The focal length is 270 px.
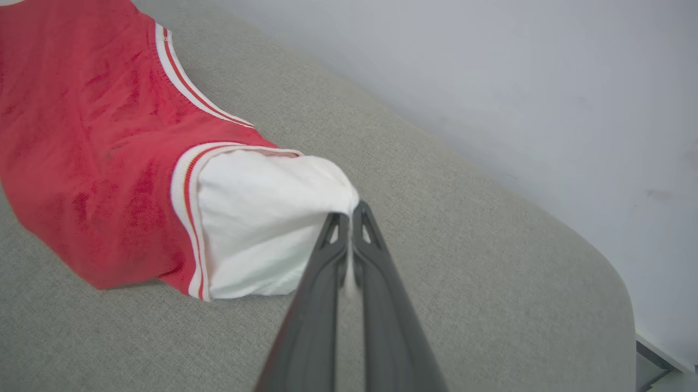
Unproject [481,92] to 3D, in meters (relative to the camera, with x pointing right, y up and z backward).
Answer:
(0.226, 0.172, -0.444)

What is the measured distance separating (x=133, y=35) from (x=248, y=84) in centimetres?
11.6

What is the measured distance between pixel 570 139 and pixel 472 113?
0.158 metres

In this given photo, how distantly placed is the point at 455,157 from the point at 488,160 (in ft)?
0.686

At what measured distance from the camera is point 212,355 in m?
0.190

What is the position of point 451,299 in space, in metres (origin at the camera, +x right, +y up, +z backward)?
(0.098, -0.101, -0.252)

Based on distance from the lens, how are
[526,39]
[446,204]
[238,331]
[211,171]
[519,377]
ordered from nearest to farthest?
[211,171], [238,331], [519,377], [446,204], [526,39]

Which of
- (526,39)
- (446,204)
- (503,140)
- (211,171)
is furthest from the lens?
(503,140)

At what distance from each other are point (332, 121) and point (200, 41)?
209 millimetres

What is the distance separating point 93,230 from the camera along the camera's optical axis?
0.166m

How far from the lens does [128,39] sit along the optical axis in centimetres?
23.7

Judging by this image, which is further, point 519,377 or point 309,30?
point 309,30

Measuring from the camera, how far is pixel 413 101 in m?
0.523

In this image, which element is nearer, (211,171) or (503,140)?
(211,171)

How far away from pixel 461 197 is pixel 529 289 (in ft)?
0.399

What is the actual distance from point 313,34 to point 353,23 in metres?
0.100

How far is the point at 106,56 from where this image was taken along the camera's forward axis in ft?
0.737

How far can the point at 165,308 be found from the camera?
19.7cm

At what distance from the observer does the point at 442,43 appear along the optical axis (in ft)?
1.393

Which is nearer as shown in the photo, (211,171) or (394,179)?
(211,171)

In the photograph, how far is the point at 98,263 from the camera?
17.6 cm

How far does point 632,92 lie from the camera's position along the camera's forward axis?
33.5cm

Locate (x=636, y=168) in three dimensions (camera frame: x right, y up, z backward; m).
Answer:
(0.448, 0.040, -0.390)
